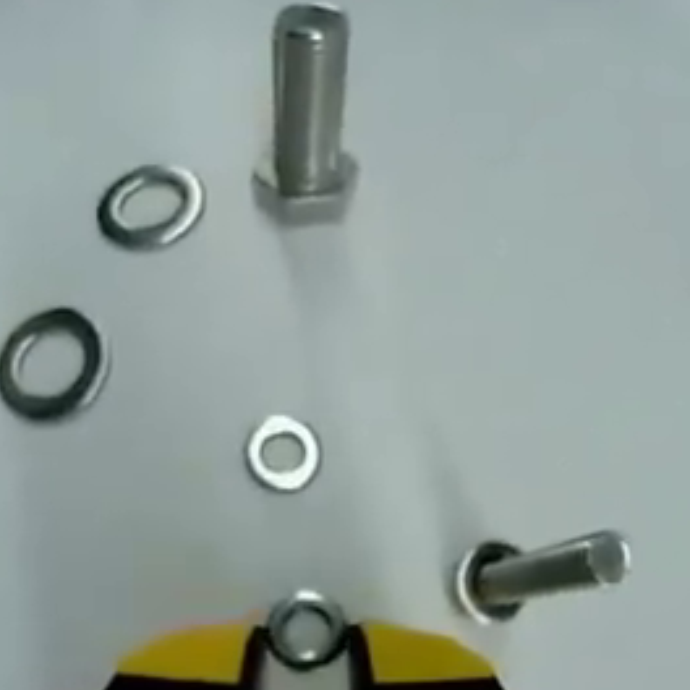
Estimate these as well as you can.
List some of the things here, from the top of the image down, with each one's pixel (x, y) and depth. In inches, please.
- silver metal bolt: [309, 176]; 6.2 in
- silver metal bolt: [492, 581]; 4.3 in

